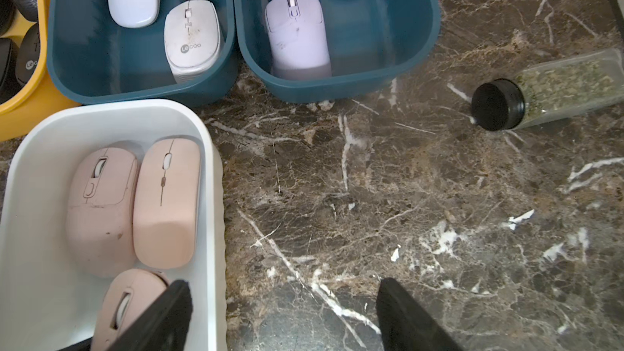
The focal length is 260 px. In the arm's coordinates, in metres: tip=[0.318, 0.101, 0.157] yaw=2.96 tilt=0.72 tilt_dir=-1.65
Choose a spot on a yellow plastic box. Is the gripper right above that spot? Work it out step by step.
Yellow plastic box: at (15, 115)
Going straight down, the gripper lands at: (298, 247)
Offset right in the picture ≈ -0.251 m
Offset up in the picture ≈ 0.104 m
Picture right, in the arm's axes = (cos(yaw), sin(yaw)) = (cos(2.96), sin(2.96)) = (-0.984, 0.181)
Picture up, in the arm's axes = (-sin(yaw), cos(yaw)) = (-0.181, -0.984)
Move = offset right · picture right + offset up · picture up = -0.251 · (-0.984, 0.181) + 0.104 · (-0.181, -0.984) = (0.228, -0.148) m
New position = tip + move = (0.318, 0.101) + (0.228, -0.148) = (0.546, -0.047) m
Distance to move = √(0.228² + (-0.148)²) = 0.272 m
Lined up (within 0.02 m)? 0.272 ≥ 0.02, so no
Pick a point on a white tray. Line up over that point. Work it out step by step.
White tray: at (45, 299)
Going straight down, the gripper lands at: (298, 247)
Offset right in the picture ≈ -0.208 m
Offset up in the picture ≈ -0.039 m
Picture right, in the arm's axes = (cos(yaw), sin(yaw)) = (cos(2.96), sin(2.96)) = (-0.984, 0.181)
Picture up, in the arm's axes = (-sin(yaw), cos(yaw)) = (-0.181, -0.984)
Move = offset right · picture right + offset up · picture up = -0.208 · (-0.984, 0.181) + (-0.039) · (-0.181, -0.984) = (0.212, 0.001) m
New position = tip + move = (0.318, 0.101) + (0.212, 0.001) = (0.530, 0.102) m
Distance to move = √(0.212² + 0.001²) = 0.212 m
Lined up before moving (within 0.02 m)? 0.212 ≥ 0.02, so no
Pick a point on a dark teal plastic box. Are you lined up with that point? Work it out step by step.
Dark teal plastic box: at (383, 21)
Going straight down, the gripper lands at: (298, 247)
Offset right in the picture ≈ 0.091 m
Offset up in the picture ≈ 0.215 m
Picture right, in the arm's axes = (cos(yaw), sin(yaw)) = (cos(2.96), sin(2.96)) = (-0.984, 0.181)
Picture up, in the arm's axes = (-sin(yaw), cos(yaw)) = (-0.181, -0.984)
Move = offset right · picture right + offset up · picture up = 0.091 · (-0.984, 0.181) + 0.215 · (-0.181, -0.984) = (-0.128, -0.195) m
New position = tip + move = (0.318, 0.101) + (-0.128, -0.195) = (0.190, -0.094) m
Distance to move = √((-0.128)² + (-0.195)²) = 0.233 m
Lined up (within 0.02 m)? 0.233 ≥ 0.02, so no
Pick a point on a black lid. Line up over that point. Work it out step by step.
Black lid: at (497, 103)
Going straight down, the gripper lands at: (298, 247)
Offset right in the picture ≈ 0.174 m
Offset up in the picture ≈ 0.117 m
Picture right, in the arm's axes = (cos(yaw), sin(yaw)) = (cos(2.96), sin(2.96)) = (-0.984, 0.181)
Picture up, in the arm's axes = (-sin(yaw), cos(yaw)) = (-0.181, -0.984)
Move = offset right · picture right + offset up · picture up = 0.174 · (-0.984, 0.181) + 0.117 · (-0.181, -0.984) = (-0.192, -0.084) m
New position = tip + move = (0.318, 0.101) + (-0.192, -0.084) = (0.126, 0.017) m
Distance to move = √((-0.192)² + (-0.084)²) = 0.210 m
Lined up before moving (within 0.02 m)? 0.210 ≥ 0.02, so no
